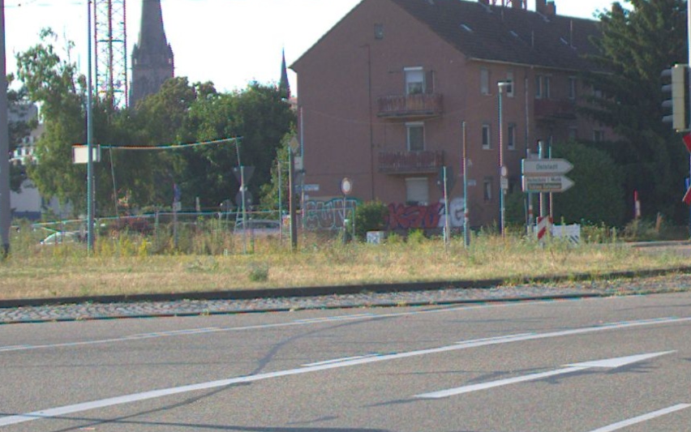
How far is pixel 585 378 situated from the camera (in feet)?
70.1

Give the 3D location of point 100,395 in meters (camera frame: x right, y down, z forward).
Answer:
(-1.79, 1.30, 20.33)

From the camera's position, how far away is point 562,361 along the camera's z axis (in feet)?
76.5

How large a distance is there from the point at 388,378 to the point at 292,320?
25.7 feet

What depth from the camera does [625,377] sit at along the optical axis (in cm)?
2179

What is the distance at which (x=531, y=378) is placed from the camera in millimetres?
21461

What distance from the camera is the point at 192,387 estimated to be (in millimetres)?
21064

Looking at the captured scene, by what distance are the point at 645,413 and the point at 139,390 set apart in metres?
4.22

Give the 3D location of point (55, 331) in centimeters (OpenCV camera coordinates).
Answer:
(-295, 117, 2835)

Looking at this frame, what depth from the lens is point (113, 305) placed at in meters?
32.0

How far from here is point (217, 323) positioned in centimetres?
2944

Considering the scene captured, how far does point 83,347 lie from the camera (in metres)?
25.8

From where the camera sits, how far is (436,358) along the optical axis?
24.1 metres

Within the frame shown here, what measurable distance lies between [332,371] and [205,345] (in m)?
3.26

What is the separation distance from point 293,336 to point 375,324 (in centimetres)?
213

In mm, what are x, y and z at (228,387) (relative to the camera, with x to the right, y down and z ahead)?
(-890, 1298, 21143)
